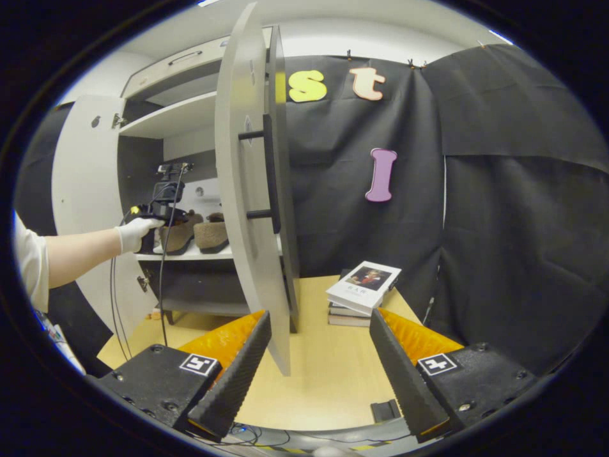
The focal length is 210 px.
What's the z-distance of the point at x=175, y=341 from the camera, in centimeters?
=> 48.4 cm
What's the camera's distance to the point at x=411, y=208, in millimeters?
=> 926 mm
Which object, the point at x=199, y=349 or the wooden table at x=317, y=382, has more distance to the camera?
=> the wooden table at x=317, y=382
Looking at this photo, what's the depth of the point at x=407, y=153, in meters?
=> 0.858 m
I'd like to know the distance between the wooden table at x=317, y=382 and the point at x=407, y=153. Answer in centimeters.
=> 110.1 cm
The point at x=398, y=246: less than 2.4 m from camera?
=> yes
